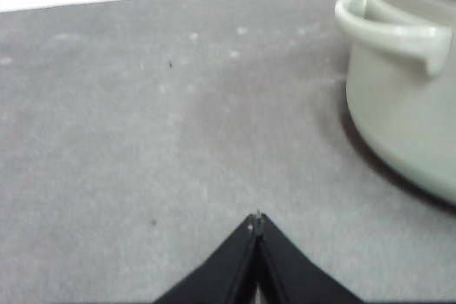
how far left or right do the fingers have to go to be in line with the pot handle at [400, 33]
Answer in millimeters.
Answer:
right 70 mm
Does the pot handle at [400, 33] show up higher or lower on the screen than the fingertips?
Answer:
higher
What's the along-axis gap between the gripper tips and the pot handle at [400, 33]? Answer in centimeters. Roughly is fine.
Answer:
10 cm
